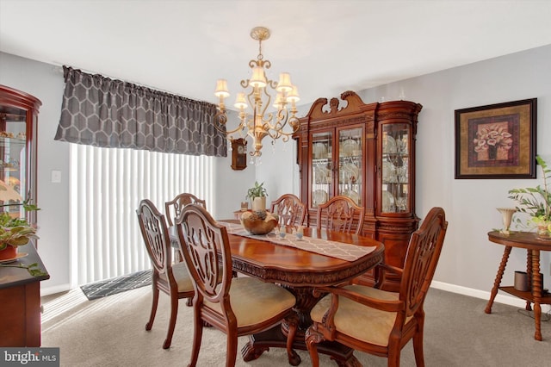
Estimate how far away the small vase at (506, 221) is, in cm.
251.0
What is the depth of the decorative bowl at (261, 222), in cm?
225.6
